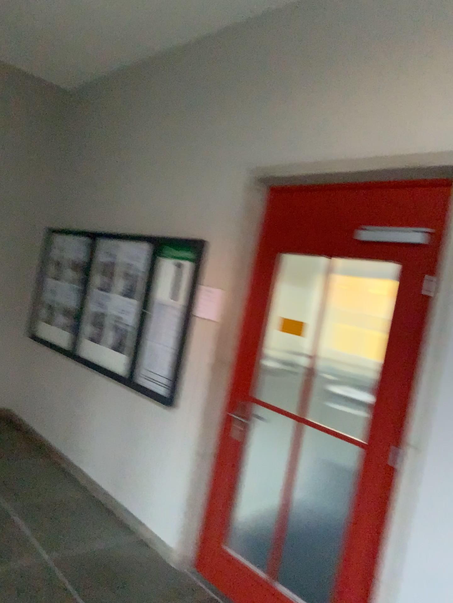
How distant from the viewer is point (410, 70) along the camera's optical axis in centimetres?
237

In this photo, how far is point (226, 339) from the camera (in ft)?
9.92

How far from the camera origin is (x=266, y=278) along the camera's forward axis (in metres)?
2.96

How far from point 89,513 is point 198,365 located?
135 centimetres

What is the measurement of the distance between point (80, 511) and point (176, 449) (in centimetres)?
89

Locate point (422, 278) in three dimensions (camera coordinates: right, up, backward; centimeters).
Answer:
(89, 8, -226)

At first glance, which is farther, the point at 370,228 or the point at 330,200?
the point at 330,200

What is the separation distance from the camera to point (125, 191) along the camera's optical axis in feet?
13.8

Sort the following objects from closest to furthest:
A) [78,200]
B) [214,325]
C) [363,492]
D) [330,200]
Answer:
[363,492] → [330,200] → [214,325] → [78,200]

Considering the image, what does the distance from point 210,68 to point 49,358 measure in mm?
3003

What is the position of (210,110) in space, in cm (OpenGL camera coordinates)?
(-11, 129, -350)

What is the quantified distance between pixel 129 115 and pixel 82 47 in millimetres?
631

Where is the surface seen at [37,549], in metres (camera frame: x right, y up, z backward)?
(-1.09, -1.48, -2.90)

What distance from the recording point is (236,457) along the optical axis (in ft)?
9.66

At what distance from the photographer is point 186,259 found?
135 inches

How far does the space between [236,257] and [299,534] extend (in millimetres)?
1591

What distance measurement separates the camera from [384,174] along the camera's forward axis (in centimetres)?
242

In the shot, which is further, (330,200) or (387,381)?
(330,200)

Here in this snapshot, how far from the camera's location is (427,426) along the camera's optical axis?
203 centimetres

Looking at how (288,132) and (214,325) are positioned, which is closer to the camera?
(288,132)

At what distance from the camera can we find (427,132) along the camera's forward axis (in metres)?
2.26

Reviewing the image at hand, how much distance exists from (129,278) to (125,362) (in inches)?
26.2

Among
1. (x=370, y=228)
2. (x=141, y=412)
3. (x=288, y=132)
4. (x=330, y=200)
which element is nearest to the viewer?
(x=370, y=228)
